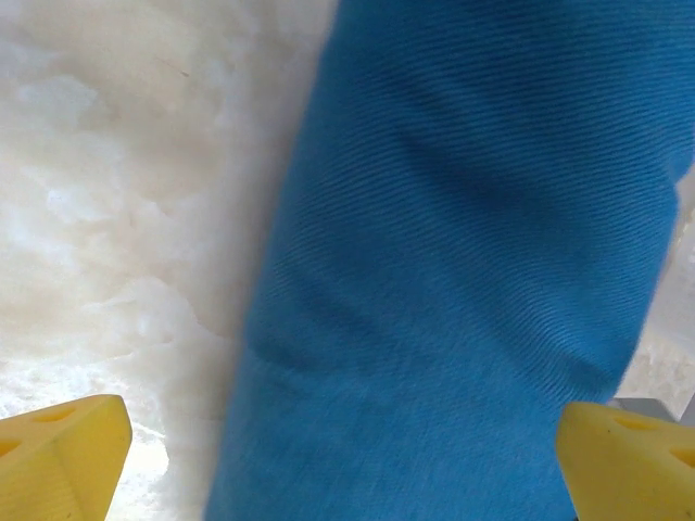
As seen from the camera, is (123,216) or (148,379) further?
(148,379)

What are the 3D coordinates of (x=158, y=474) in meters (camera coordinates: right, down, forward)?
(-0.082, 0.095, 0.191)

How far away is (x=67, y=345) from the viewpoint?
158mm

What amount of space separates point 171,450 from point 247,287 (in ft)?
0.269

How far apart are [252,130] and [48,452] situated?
5.21 inches

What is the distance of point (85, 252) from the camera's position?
0.499 ft

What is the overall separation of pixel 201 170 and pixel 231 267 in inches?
1.65

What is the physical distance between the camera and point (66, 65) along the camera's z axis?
135 mm

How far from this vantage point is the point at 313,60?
0.176 m

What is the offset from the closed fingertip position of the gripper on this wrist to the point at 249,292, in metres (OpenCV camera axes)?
(-0.041, -0.022, 0.095)

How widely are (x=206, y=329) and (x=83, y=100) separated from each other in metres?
0.097

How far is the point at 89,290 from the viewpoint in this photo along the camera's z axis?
6.15 inches

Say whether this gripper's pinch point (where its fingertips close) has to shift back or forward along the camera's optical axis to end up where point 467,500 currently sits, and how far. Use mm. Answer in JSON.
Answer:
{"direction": "forward", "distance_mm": 68}

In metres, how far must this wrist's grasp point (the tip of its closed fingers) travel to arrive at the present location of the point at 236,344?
0.110

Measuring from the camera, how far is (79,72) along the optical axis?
137mm

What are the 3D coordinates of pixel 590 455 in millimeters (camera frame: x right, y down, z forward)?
(49, 38, 83)

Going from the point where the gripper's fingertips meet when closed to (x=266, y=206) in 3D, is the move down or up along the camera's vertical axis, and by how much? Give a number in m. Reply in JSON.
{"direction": "up", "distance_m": 0.059}

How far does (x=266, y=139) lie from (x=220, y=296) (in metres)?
0.069

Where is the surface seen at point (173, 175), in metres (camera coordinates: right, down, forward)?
(-0.063, -0.033, 0.160)

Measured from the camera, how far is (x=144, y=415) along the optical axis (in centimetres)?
18.0

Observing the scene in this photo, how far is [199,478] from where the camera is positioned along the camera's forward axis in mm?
202

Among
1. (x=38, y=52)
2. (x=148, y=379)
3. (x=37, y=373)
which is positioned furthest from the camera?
(x=148, y=379)

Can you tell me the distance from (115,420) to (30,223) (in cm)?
9.0

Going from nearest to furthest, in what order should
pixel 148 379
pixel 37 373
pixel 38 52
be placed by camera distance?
pixel 38 52, pixel 37 373, pixel 148 379

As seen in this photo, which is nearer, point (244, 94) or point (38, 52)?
point (38, 52)

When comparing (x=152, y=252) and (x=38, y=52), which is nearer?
(x=38, y=52)

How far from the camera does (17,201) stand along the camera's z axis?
0.139 meters
